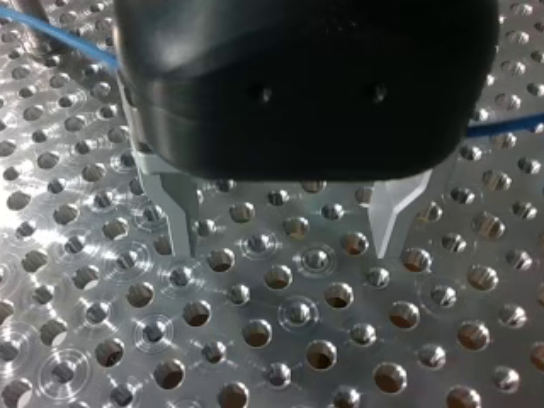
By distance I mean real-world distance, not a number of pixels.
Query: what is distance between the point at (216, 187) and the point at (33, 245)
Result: 6.8 centimeters
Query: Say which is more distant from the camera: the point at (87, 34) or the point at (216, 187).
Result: the point at (87, 34)
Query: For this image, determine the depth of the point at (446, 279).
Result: 16.6 centimeters
